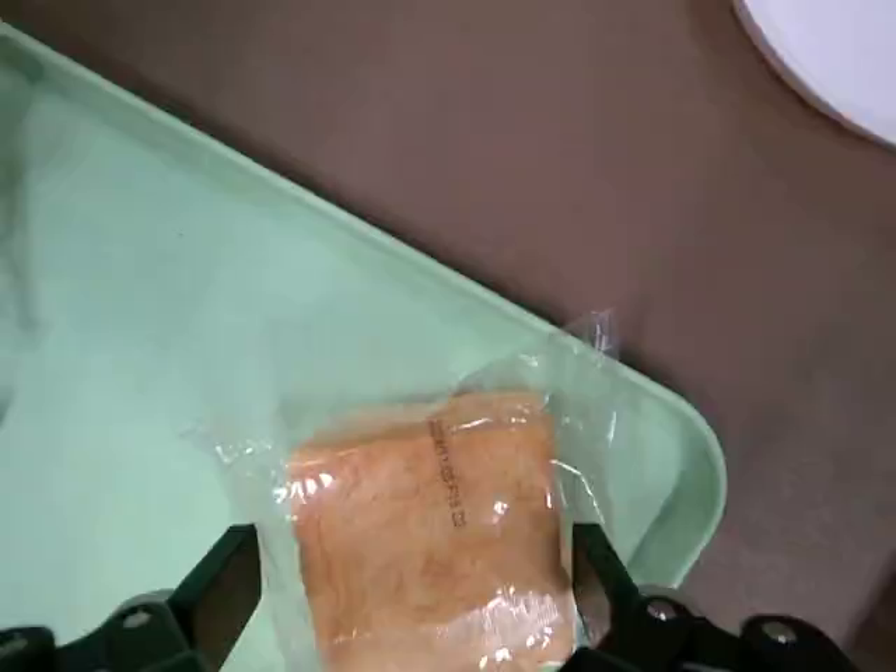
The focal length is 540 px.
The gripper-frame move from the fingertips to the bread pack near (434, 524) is 0.5cm to the right, 0.6cm up and 0.9cm back.
